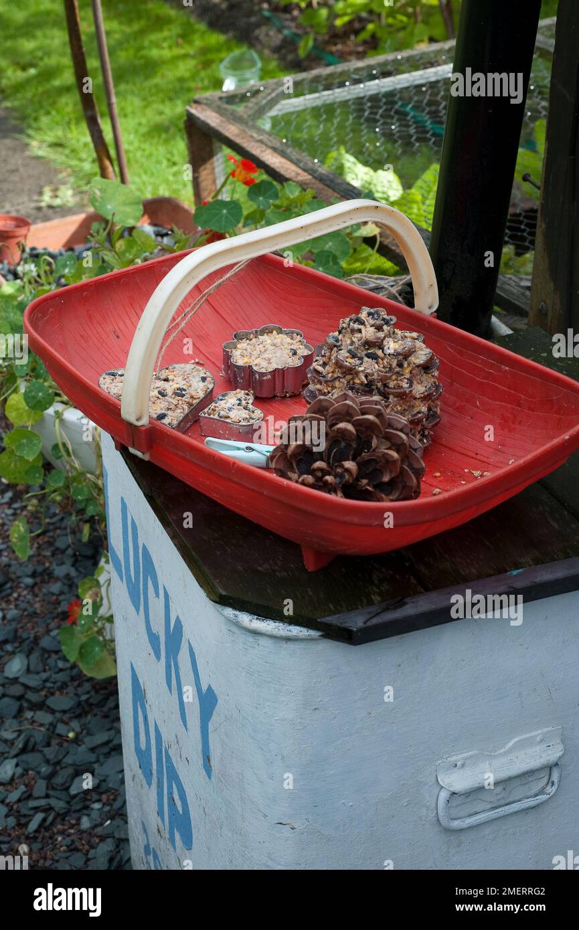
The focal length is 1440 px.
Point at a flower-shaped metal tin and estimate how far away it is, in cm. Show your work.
Pixel: (271, 378)
Edge pixels: (223, 358), (306, 375)
Apparent span = √((306 - 223)² + (375 - 358)²) = 85 px
True span ≈ 7.6 cm
Distance = focal length · true span / apparent span = 1440 · 7.6 / 85 = 128.8 cm
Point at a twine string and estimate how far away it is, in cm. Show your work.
Pixel: (195, 309)
Edge pixels: (156, 373), (245, 259)
Apparent span = √((245 - 156)² + (373 - 259)²) = 145 px
True span ≈ 12.6 cm
Distance = focal length · true span / apparent span = 1440 · 12.6 / 145 = 125.1 cm
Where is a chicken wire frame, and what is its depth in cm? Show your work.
Pixel: (350, 89)
Edge pixels: (188, 117), (523, 140)
Apparent span = √((523 - 188)² + (140 - 117)²) = 336 px
True span ≈ 56.0 cm
Distance = focal length · true span / apparent span = 1440 · 56.0 / 336 = 240.0 cm
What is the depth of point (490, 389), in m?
1.220
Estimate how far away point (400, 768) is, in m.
1.152
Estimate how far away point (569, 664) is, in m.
1.173
